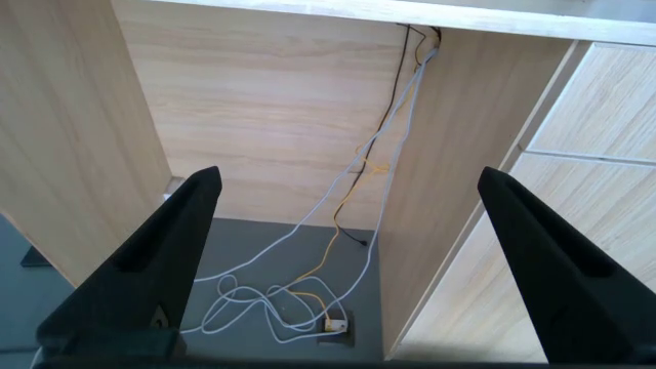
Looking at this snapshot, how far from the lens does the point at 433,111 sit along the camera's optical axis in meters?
0.695

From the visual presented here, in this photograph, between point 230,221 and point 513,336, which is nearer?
point 513,336

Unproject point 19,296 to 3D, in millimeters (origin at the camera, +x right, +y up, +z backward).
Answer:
(-889, -295, -1027)

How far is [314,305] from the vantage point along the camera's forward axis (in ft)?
3.369

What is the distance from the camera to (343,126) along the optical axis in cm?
90.3

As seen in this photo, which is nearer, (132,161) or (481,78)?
(481,78)

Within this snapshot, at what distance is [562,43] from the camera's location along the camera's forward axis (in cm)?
32.7

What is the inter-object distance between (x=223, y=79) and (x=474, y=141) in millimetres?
601

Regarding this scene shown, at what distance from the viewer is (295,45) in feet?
2.502

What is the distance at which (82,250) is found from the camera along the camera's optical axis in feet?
2.390

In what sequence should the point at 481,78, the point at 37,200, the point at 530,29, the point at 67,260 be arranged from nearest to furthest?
1. the point at 530,29
2. the point at 481,78
3. the point at 37,200
4. the point at 67,260

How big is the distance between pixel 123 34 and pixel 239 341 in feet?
2.682

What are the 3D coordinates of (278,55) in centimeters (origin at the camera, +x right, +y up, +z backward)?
(-10.9, 31.2, -78.3)

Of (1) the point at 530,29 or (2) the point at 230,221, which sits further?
(2) the point at 230,221

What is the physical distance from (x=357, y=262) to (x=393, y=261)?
0.200 meters

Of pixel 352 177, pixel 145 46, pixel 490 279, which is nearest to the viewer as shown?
pixel 490 279

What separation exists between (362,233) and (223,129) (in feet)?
1.816

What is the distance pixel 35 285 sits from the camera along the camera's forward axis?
104.7 centimetres

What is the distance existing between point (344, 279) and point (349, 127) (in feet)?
1.536

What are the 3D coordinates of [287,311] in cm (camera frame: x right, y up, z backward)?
(-11.4, -34.1, -101.7)

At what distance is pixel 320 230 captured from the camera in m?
1.177

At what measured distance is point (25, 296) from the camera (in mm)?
1028

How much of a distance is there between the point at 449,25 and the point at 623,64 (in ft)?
0.509
